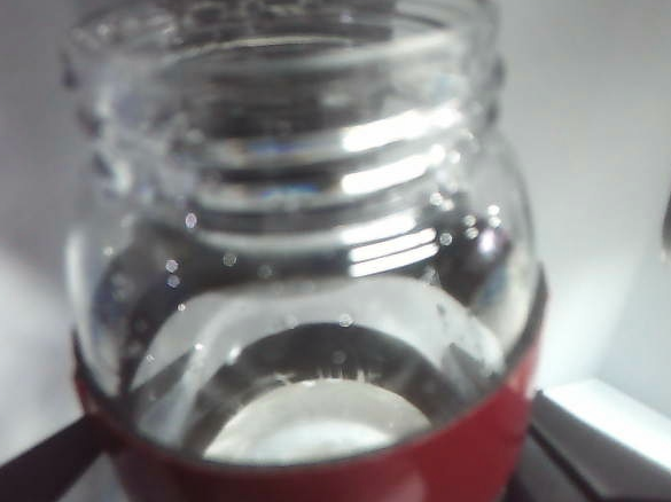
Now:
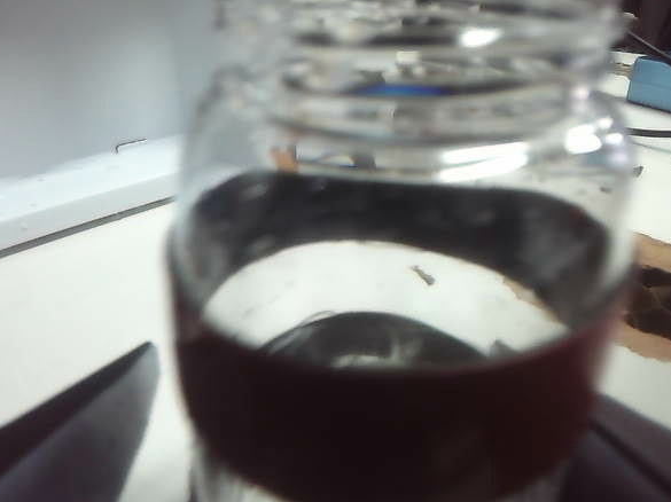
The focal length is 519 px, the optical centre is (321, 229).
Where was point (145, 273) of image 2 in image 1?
out of view
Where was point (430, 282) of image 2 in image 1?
out of view
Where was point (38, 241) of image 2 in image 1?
out of view
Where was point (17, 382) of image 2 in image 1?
out of view
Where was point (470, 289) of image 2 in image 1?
out of view
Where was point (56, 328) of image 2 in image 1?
out of view
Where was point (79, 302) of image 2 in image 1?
out of view
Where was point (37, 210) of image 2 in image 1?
out of view
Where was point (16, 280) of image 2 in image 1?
out of view
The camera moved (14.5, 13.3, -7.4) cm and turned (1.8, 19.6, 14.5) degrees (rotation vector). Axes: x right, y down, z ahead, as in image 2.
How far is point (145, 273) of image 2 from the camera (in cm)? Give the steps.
In image 1: out of view, so can't triangulate
Depth ≈ 25.4 cm
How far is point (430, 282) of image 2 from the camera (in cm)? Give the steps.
In image 1: out of view, so can't triangulate
Depth ≈ 22.9 cm
